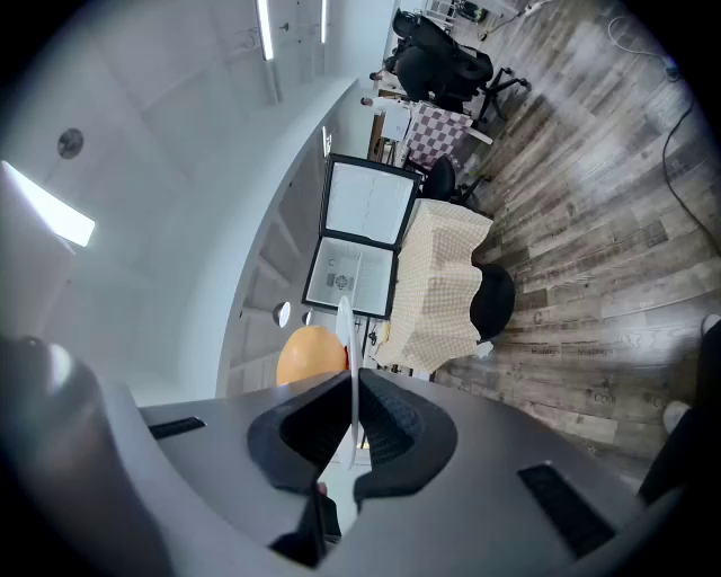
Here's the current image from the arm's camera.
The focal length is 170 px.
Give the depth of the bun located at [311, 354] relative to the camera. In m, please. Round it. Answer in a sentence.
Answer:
In camera coordinates, the bun located at [311, 354] has a depth of 0.12 meters.
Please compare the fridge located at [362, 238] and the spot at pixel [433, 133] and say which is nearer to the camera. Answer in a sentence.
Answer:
Weighing the fridge located at [362, 238] against the spot at pixel [433, 133] for camera distance, the nearer is the fridge located at [362, 238].
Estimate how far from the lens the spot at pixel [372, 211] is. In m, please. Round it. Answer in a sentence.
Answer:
From the viewpoint of this photo, the spot at pixel [372, 211] is 0.84 meters away.
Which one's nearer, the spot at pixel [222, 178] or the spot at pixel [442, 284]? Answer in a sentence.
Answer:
Between the spot at pixel [222, 178] and the spot at pixel [442, 284], the one that comes first in depth is the spot at pixel [442, 284].
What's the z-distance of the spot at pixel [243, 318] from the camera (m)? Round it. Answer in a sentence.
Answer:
The camera depth at the spot at pixel [243, 318] is 3.13 meters.
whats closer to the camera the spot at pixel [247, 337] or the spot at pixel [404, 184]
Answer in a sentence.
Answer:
Comparing how far the spot at pixel [247, 337] and the spot at pixel [404, 184] are from the camera, the nearer is the spot at pixel [404, 184].
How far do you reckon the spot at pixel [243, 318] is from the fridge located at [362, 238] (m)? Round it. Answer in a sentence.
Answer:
distance from the spot at pixel [243, 318] to the fridge located at [362, 238] is roughly 3.42 meters
